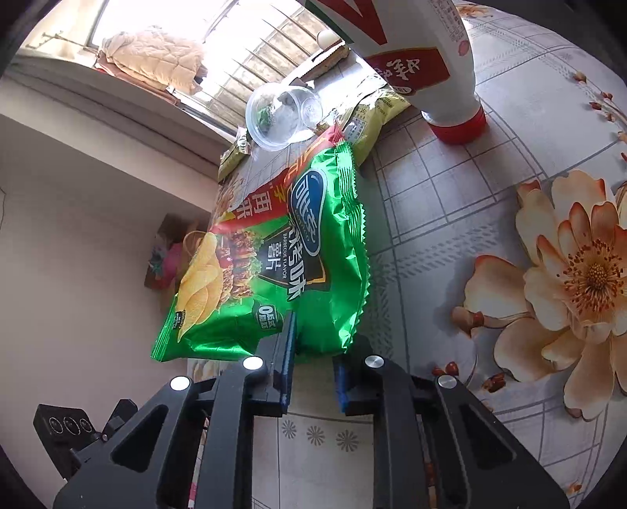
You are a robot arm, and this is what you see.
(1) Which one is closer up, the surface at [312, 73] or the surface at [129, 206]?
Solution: surface at [312, 73]
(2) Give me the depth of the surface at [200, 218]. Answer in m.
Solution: 1.167
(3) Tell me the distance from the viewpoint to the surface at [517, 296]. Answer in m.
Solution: 0.077
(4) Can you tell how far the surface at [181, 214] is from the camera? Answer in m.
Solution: 1.130
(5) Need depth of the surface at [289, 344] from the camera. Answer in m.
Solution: 0.093
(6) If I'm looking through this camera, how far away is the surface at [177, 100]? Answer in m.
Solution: 1.229
